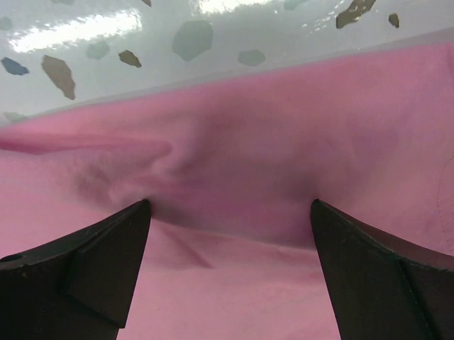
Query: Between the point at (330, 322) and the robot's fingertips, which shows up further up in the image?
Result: The robot's fingertips.
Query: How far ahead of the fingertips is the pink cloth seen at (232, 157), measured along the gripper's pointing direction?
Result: 1.7 cm.
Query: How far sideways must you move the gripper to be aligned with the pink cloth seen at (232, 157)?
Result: Right: 0.1 cm.
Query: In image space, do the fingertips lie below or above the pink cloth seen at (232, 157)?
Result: Below.
